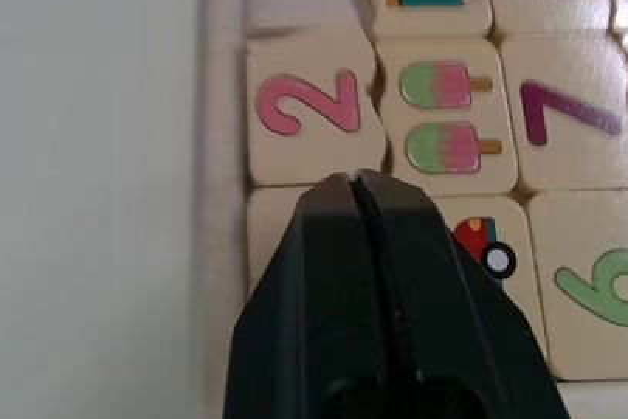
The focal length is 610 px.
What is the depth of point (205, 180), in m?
0.123
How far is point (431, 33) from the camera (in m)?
0.136
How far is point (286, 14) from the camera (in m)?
0.137
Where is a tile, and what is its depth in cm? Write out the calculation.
Location: (614, 315)
Opposite edges: (596, 191), (624, 377)
Span in pixels = sqrt((624 - 596)^2 + (377 - 191)^2) = 188 px
Physical span ≈ 3.5 cm
Depth = focal length * physical span / span in pixels = 610 * 3.5 / 188 = 11.4 cm
